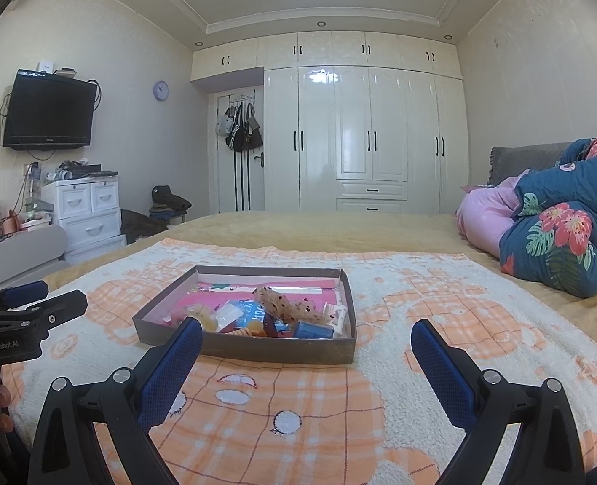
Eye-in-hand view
camera distance: point (281, 434) less than point (417, 332)? (Y/N)

N.

How far into the scene is point (240, 38), counting from the camera in centimetres?

It's roughly 242.4 cm from the lens.

From where this photo was taken, how far away is point (293, 200) in centimetres?

Its depth is about 284.7 cm.

Tell me if point (223, 251) is farther away than point (141, 137). (Y/N)

N.

How far are point (141, 137) and point (281, 434) from each other in centimetres?

It's about 265.8 cm.

Point (184, 403): more than 8 cm from the lens or not? (Y/N)

Y.

Checking: how far is point (184, 403) from point (417, 332) in centimetres?

That's roughly 23.0 cm.

What's the straight distance from point (293, 200) over to point (223, 251) in centimetres?

Somewhere around 215.4 cm.

